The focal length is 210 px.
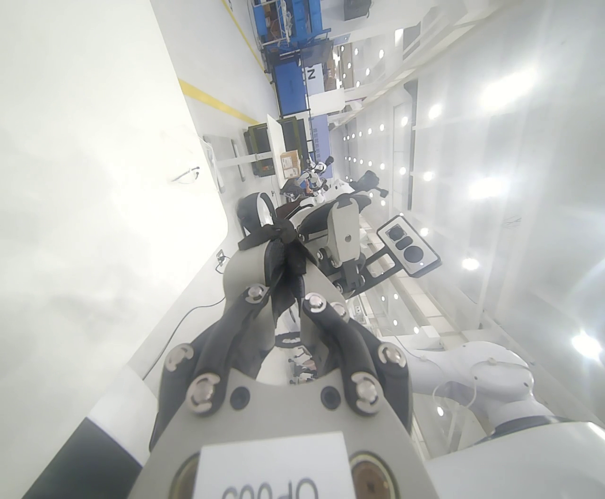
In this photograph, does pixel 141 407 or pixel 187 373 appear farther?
pixel 141 407

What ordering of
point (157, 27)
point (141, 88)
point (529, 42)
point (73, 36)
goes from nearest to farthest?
1. point (73, 36)
2. point (141, 88)
3. point (157, 27)
4. point (529, 42)

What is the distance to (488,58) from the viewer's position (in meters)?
3.414

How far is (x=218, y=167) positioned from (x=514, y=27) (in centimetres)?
472.7

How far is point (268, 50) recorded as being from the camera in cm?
435.8

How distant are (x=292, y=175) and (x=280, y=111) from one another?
391.8 centimetres

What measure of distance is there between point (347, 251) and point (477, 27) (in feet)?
19.342

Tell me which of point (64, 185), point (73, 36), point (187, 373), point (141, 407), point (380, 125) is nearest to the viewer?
point (187, 373)

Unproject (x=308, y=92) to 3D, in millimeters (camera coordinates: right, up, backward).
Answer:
(458, 3952, -5373)

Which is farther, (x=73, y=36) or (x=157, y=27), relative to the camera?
(x=157, y=27)

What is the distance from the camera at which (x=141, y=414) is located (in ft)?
1.867

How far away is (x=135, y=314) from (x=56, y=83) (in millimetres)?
252

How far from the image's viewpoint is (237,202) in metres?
2.239

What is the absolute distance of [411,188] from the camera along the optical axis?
5562 millimetres

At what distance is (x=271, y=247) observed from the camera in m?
0.118

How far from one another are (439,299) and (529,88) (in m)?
4.159

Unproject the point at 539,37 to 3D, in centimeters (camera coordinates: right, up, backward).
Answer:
(330.0, 279.8, -279.0)

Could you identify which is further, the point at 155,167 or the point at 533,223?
the point at 533,223

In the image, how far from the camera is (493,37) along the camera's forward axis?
10.892 feet

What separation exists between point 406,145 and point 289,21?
149.00 inches

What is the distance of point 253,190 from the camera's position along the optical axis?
2808mm

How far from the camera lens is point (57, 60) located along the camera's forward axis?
0.214 metres

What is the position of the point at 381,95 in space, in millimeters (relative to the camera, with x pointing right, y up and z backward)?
(2565, 4338, -5990)
